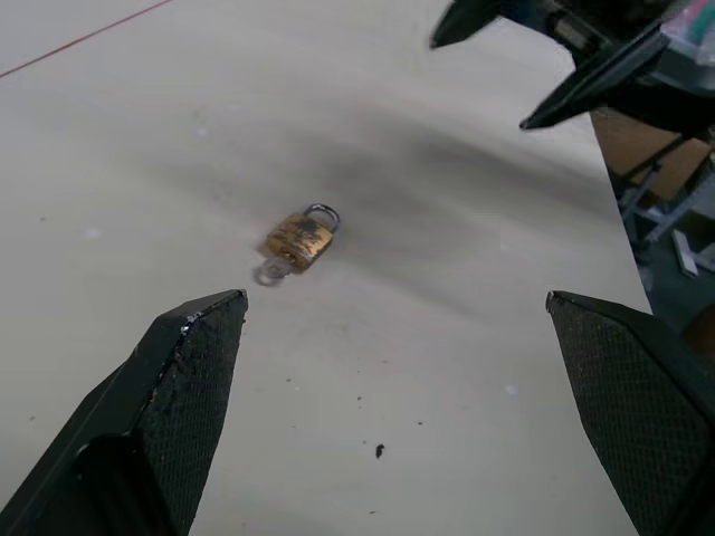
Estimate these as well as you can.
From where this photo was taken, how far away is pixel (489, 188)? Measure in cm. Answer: 29.2
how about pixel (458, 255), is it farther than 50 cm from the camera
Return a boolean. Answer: false
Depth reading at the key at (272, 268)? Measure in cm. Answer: 19.5
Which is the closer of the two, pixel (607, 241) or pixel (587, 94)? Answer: pixel (587, 94)
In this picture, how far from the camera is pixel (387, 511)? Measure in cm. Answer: 14.1
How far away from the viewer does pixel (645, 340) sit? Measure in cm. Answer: 7.1
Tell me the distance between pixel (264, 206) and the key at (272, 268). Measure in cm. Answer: 4.1
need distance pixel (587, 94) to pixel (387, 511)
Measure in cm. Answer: 17.9
